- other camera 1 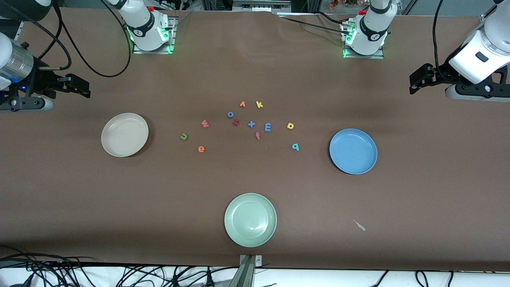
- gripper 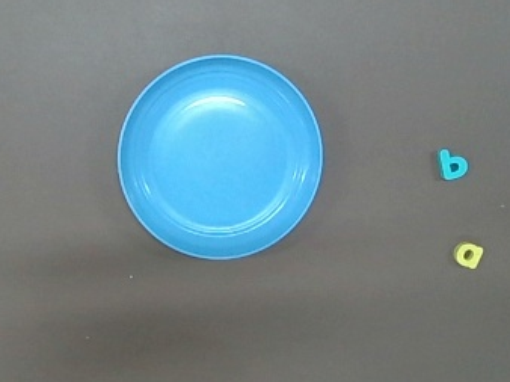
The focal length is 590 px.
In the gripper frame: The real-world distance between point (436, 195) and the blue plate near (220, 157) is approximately 22.5 centimeters.
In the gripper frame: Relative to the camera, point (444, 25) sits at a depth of 60.0 centimeters.
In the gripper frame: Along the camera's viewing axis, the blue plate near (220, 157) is 58.0 centimeters out.
